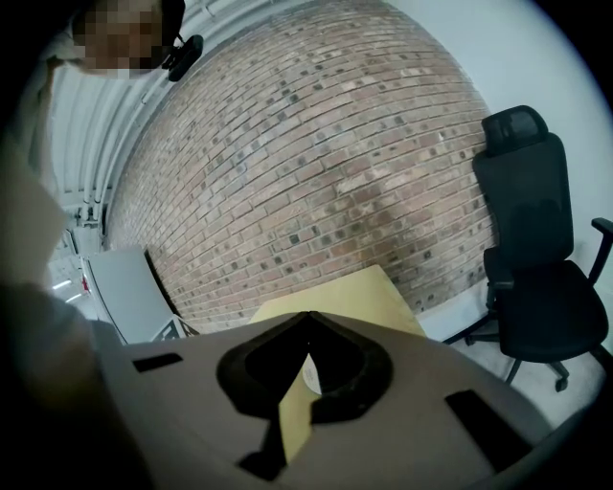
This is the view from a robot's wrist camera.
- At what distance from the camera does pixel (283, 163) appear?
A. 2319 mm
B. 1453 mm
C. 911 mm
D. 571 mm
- D
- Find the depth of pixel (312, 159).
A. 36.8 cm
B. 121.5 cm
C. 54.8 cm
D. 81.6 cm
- C
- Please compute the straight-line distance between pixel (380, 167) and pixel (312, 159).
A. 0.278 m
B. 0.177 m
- A
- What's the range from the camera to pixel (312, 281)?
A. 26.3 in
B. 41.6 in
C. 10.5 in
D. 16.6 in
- A
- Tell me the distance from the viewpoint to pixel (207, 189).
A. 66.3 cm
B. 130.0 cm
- A
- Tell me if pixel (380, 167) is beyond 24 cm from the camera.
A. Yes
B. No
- A
